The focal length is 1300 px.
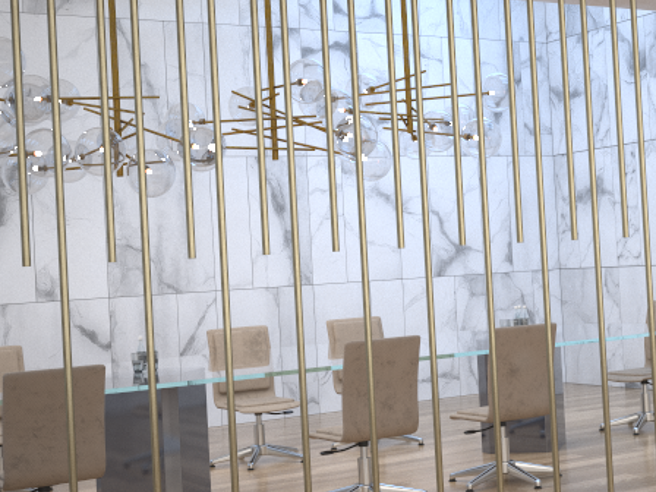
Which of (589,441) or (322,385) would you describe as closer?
(589,441)

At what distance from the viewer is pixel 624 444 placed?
934 cm

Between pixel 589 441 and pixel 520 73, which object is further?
pixel 520 73

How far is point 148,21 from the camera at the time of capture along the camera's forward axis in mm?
12080

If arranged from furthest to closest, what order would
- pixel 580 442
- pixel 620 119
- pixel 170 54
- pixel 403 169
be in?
pixel 403 169, pixel 170 54, pixel 580 442, pixel 620 119

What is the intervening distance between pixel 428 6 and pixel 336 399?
415cm

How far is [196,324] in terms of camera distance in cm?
1218

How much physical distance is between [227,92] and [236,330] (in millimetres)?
3136

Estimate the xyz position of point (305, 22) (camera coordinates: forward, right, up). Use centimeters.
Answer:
(1279, -22, 219)

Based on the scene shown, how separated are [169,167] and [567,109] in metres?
3.49

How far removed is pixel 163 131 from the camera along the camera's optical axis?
8521mm

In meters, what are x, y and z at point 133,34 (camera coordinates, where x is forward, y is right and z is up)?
(3.88, -0.56, 0.62)

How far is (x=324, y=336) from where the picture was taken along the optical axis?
41.9 feet

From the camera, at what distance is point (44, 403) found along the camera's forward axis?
660 centimetres

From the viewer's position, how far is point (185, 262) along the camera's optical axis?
39.9 feet

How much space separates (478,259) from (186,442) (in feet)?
20.0

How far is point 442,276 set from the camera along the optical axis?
13.4 metres

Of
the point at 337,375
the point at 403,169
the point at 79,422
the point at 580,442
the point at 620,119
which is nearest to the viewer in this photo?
the point at 620,119

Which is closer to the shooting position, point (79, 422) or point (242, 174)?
point (79, 422)

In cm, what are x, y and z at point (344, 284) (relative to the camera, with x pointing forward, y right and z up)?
(1288, 17, -38)

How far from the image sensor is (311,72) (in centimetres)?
802

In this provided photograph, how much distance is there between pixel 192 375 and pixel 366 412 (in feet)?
3.41

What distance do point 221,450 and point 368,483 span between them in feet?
10.2
